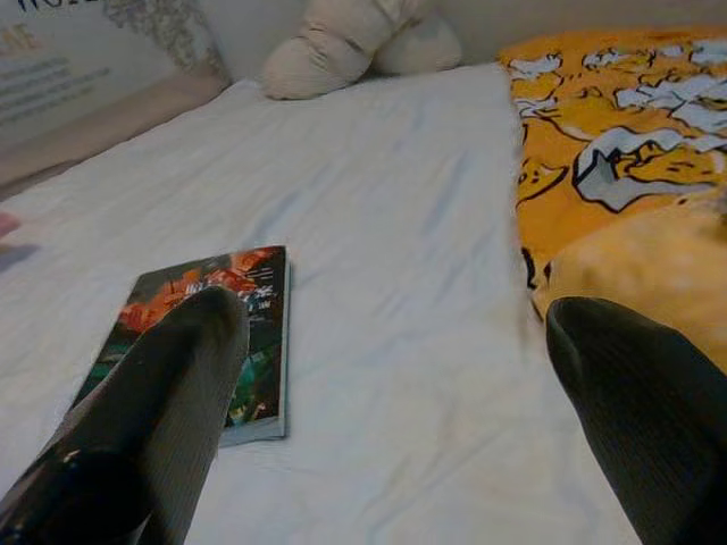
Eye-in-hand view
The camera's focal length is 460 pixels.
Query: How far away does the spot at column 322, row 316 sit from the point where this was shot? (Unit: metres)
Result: 0.359 metres
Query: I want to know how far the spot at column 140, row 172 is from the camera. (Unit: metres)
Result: 0.766 metres
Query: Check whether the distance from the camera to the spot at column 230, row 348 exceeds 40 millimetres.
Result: Yes
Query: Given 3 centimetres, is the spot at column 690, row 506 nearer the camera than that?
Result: No
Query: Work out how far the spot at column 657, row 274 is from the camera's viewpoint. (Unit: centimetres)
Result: 24.3 centimetres
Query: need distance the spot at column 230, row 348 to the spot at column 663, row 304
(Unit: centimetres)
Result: 23.3 centimetres
